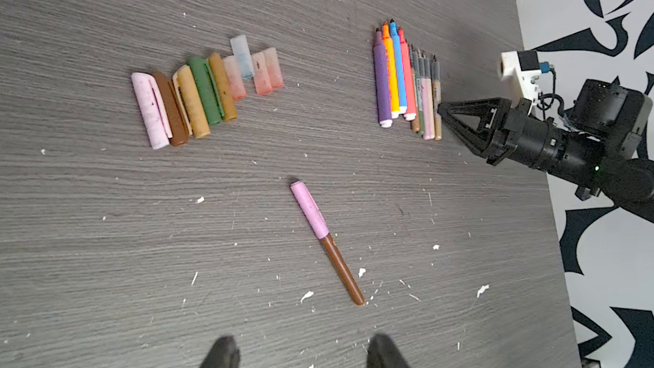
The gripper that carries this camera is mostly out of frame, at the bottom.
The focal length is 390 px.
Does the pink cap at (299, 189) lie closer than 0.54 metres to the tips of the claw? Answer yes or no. Yes.
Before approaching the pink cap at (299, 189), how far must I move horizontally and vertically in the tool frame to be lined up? Right 0.003 metres, down 0.120 metres.
